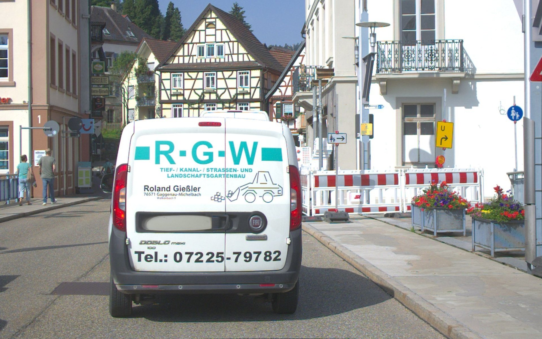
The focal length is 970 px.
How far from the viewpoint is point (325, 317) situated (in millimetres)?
9148

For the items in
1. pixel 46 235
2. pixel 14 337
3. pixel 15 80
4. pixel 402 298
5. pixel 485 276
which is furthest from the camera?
pixel 15 80

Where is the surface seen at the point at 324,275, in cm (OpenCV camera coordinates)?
(70, 138, 1233)

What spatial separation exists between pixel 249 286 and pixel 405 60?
65.5ft

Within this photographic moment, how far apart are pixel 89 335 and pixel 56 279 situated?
12.4 ft

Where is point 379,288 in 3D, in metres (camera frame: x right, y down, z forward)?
(1.27, 1.39, 11.10)

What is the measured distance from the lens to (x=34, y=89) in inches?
1449

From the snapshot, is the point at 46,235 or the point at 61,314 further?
the point at 46,235

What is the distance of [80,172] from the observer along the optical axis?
1696 inches

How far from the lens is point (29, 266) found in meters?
13.2

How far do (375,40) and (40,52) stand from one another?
17.5 m

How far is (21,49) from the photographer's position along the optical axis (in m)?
36.8

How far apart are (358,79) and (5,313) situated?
19395 mm

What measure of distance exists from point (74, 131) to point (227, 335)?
3271cm

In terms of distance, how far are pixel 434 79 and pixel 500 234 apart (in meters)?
15.0

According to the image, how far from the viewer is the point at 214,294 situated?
324 inches

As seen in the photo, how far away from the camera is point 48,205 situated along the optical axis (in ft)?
98.1

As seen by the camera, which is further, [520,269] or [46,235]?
[46,235]

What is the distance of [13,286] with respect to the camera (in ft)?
36.8

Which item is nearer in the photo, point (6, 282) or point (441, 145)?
point (6, 282)

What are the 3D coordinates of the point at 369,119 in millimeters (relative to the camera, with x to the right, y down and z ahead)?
(2425, -1129, 23431)

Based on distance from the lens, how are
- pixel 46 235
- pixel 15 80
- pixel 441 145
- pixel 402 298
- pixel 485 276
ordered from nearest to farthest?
pixel 402 298 < pixel 485 276 < pixel 46 235 < pixel 441 145 < pixel 15 80

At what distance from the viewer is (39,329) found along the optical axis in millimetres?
8432
